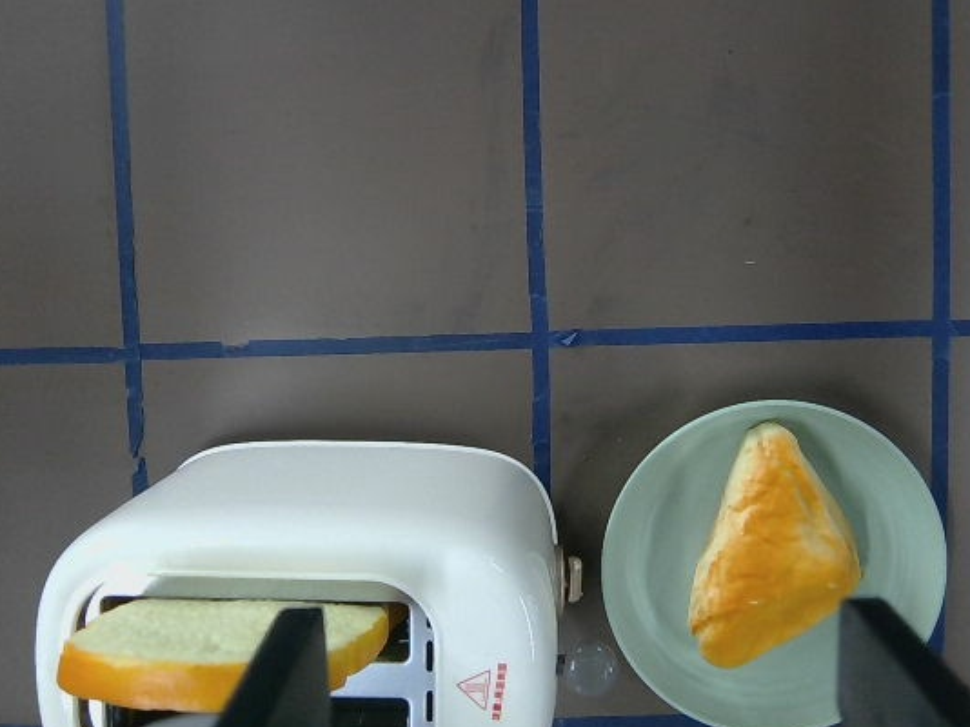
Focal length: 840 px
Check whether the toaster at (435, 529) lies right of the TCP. No.
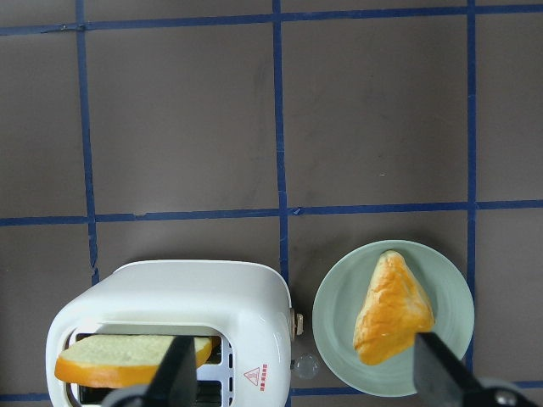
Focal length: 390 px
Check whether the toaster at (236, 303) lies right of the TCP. No.
